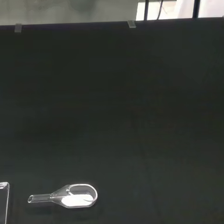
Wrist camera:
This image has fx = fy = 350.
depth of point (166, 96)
0.765m

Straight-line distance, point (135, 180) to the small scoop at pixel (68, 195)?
0.115m

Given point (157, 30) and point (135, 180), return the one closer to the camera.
point (135, 180)

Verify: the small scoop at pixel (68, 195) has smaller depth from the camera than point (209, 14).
yes

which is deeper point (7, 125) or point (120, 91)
point (120, 91)

